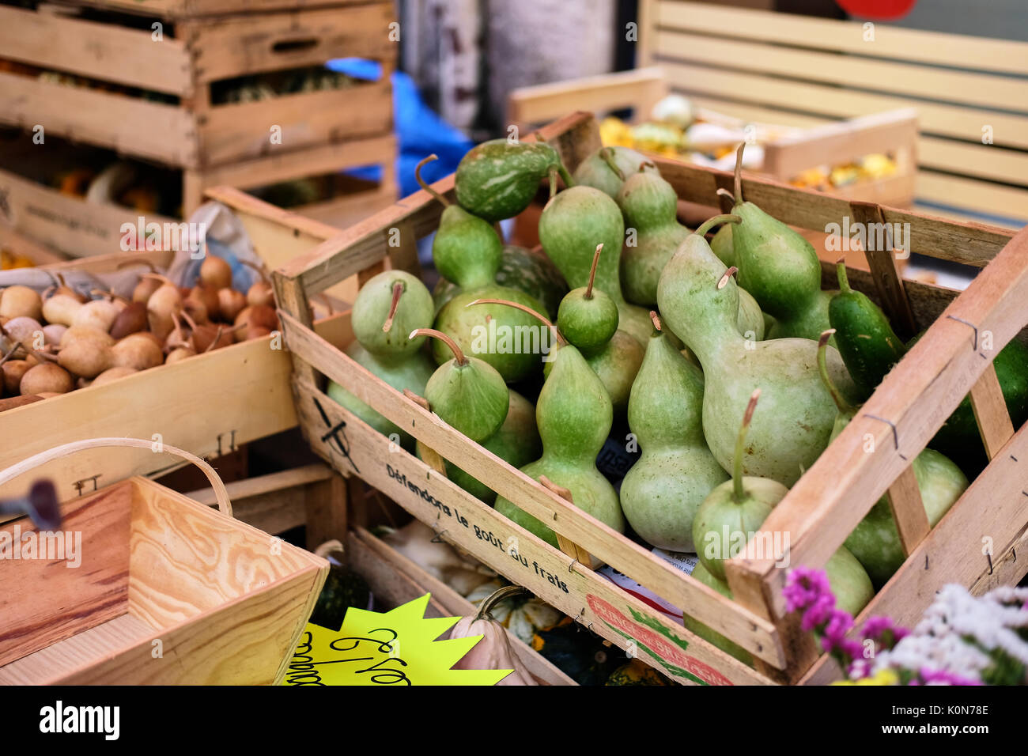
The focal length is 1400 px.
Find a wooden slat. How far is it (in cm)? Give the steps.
Location: (523, 493)
Edge pixels: (284, 324), (777, 657)
Apparent span = √((777 - 284)² + (657 - 324)²) = 595 px
Physical span ≈ 41.4 cm
Distance = focal length · physical span / apparent span = 1400 · 41.4 / 595 = 97.4 cm
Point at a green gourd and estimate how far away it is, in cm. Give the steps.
Location: (747, 370)
Edge pixels: (675, 253), (807, 467)
Apparent span = √((807 - 675)² + (467 - 253)²) = 251 px
Physical span ≈ 17.6 cm
Distance = focal length · physical span / apparent span = 1400 · 17.6 / 251 = 98.2 cm
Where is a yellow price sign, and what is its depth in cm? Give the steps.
Location: (386, 651)
Edge pixels: (293, 653), (511, 670)
Apparent span = √((511 - 293)² + (670 - 653)²) = 219 px
Physical span ≈ 16.2 cm
Distance = focal length · physical span / apparent span = 1400 · 16.2 / 219 = 103.6 cm
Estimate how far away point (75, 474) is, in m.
1.079
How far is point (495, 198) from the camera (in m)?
1.187
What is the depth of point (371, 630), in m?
1.064
